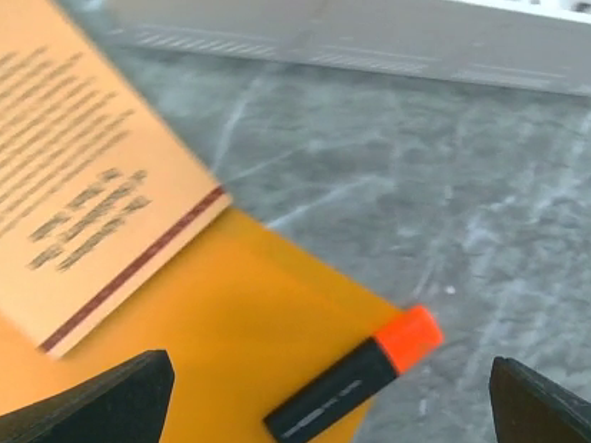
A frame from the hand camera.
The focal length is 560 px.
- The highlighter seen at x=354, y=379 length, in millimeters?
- roughly 105 millimeters
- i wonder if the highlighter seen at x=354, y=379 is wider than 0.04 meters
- no
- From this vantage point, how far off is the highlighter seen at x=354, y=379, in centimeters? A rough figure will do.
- roughly 29 centimeters
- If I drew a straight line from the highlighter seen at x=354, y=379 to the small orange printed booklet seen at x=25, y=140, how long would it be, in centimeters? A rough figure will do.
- roughly 18 centimeters
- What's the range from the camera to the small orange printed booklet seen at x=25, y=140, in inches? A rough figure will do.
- roughly 9 inches
